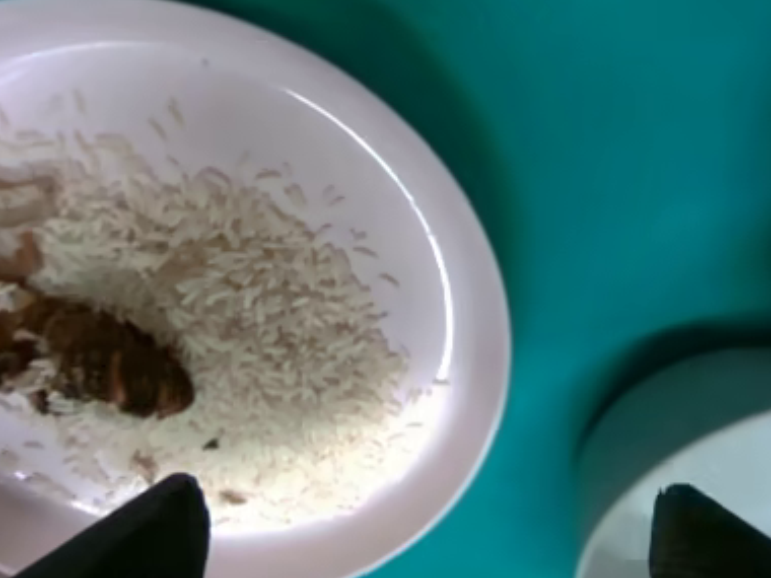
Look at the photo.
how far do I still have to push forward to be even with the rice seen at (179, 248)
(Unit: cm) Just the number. 8.3
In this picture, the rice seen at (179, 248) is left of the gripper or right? left
